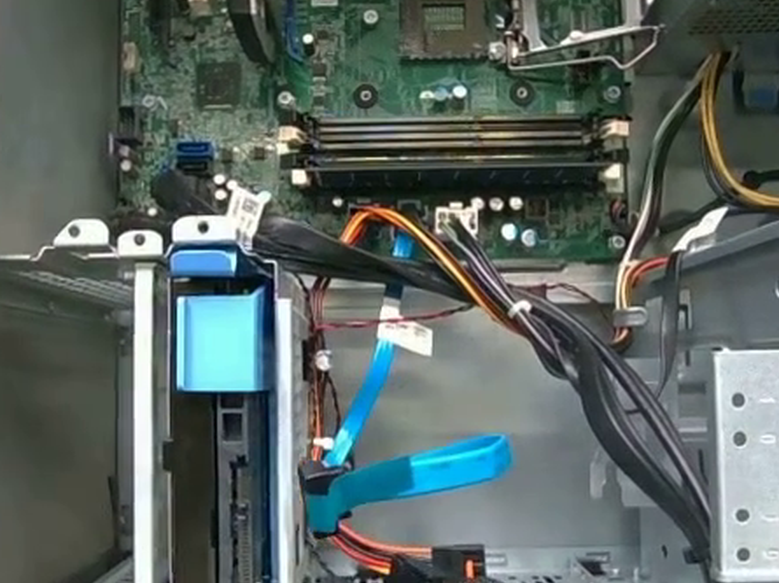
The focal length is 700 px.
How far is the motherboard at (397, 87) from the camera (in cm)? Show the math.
Physical span ≈ 24.3 cm
Edges: (121, 87), (625, 87)
Span in the image = 625 − 121 = 504 px
Distance = focal length × physical span ÷ span in the image = 700 × 24.3 ÷ 504 = 33.8 cm
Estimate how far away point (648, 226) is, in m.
0.320
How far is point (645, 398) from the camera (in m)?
0.240
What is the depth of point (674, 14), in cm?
29.3
